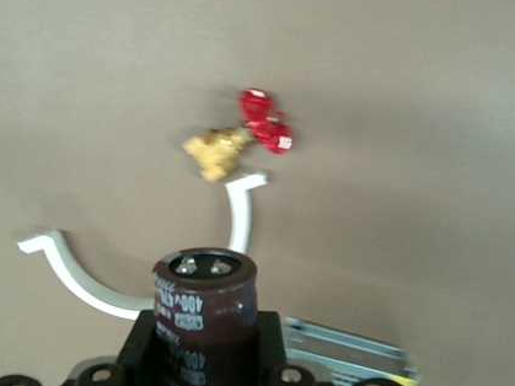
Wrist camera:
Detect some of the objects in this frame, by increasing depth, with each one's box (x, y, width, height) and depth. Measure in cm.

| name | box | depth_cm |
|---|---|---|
| brass valve with red handle | [183, 89, 110, 93] | 34.8 |
| white curved plastic bracket | [18, 171, 250, 149] | 37.2 |

